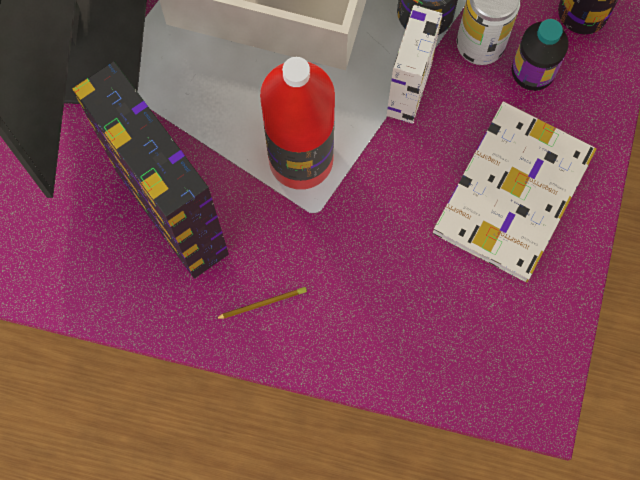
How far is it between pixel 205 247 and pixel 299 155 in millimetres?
164

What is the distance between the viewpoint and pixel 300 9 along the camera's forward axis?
5.637 ft

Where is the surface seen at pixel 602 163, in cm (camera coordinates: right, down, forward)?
(38.3, -10.4, 166.5)

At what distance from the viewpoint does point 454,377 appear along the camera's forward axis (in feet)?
5.218

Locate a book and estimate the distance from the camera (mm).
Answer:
[514, 191], 1634 mm

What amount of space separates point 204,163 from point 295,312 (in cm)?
24.1

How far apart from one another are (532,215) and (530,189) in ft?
0.118

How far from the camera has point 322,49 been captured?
5.416 feet

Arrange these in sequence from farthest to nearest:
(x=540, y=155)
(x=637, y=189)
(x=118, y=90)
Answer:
(x=637, y=189) > (x=540, y=155) > (x=118, y=90)

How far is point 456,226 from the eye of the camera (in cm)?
162.2

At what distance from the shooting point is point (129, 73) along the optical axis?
66.40 inches

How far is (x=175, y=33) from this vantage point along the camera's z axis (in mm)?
1713

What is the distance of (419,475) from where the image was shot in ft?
7.338

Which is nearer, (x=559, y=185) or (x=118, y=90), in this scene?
(x=118, y=90)

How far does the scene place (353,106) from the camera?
66.30 inches

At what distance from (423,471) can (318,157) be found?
0.891 metres

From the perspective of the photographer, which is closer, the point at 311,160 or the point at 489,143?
the point at 311,160

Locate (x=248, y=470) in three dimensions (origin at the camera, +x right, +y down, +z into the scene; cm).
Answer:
(-13.0, 42.1, 224.0)
